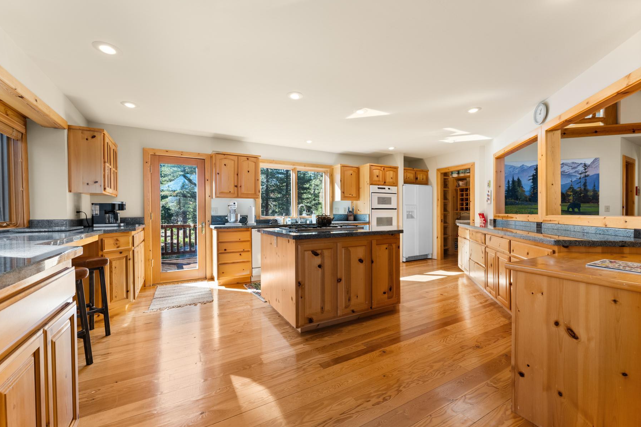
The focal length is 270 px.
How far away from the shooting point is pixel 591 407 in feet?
4.04

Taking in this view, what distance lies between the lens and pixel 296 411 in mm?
1524

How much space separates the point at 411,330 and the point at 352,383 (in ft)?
3.34

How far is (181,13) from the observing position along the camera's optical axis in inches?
69.3

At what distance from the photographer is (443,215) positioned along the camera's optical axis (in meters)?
6.59

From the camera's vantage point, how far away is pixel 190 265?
4.52 meters

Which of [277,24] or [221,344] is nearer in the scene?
[277,24]

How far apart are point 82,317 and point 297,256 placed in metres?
1.72

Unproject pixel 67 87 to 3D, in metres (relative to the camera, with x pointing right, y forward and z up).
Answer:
(-2.64, 2.79, 1.32)

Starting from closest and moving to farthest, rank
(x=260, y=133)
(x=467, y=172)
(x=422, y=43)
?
(x=422, y=43) → (x=260, y=133) → (x=467, y=172)

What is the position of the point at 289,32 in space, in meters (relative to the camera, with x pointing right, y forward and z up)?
(-0.23, 1.97, 1.33)

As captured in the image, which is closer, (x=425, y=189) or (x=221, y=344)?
(x=221, y=344)

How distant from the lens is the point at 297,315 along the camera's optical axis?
7.93 ft

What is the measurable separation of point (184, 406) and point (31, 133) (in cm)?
330

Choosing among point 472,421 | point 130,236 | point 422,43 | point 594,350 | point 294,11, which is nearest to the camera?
point 594,350

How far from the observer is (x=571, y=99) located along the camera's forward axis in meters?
2.72

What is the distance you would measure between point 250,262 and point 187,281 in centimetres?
109

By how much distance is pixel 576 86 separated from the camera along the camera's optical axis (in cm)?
264

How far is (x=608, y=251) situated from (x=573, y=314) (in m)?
1.12

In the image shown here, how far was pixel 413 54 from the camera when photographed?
2.25m

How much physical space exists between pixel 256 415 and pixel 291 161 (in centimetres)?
461

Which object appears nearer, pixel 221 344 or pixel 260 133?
pixel 221 344

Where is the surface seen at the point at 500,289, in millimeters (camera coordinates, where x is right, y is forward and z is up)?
(2051, 3061, -865)
